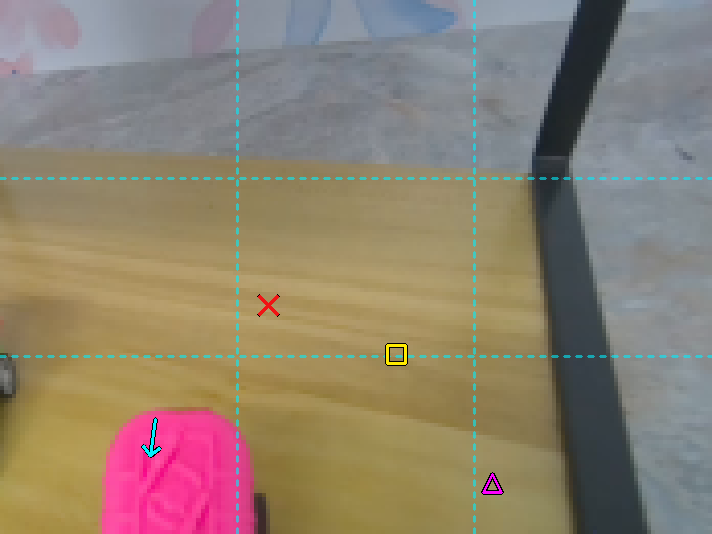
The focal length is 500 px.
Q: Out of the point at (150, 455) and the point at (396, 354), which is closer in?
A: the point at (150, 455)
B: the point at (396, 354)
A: A
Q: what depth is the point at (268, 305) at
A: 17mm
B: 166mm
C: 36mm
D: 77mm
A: B
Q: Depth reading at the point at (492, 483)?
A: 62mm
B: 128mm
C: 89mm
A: B
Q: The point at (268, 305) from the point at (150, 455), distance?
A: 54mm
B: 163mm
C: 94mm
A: C
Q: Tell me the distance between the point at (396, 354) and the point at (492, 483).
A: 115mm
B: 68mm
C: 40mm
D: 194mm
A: C
